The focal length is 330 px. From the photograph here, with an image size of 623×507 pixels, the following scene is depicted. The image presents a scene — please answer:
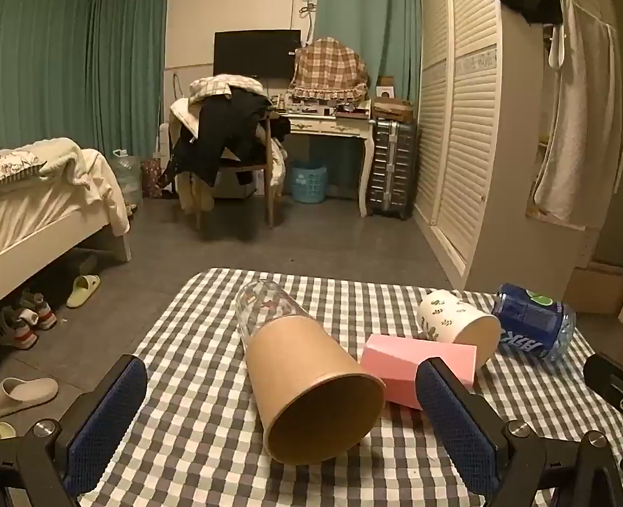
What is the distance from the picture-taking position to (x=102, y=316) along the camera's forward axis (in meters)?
1.098

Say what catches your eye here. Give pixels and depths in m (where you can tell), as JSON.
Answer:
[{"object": "pink faceted cup", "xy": [410, 365]}, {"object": "clear glass tumbler", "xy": [263, 303]}, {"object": "brown paper cup", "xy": [309, 386], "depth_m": 0.179}, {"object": "blue plastic bottle", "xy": [533, 322], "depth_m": 0.309}]

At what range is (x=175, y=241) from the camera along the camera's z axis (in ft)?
5.906

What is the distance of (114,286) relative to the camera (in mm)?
1302

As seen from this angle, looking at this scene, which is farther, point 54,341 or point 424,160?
point 424,160

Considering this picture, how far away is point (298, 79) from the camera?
229.9 cm

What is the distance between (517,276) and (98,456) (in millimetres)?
1576

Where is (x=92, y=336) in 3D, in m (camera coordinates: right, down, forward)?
(-0.797, 0.300, 0.980)

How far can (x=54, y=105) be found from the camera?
2.164m

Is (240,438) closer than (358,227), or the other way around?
(240,438)

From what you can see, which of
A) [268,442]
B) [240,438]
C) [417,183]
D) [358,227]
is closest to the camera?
[268,442]

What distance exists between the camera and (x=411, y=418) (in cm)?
25.0

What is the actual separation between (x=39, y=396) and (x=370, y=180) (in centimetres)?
230.2

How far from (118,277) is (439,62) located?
91.27 inches

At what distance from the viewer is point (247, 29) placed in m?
2.284

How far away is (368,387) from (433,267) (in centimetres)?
164.7

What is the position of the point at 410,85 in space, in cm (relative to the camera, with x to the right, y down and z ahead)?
(83.7, -136.2, 235.4)

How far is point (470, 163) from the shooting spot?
1.477m
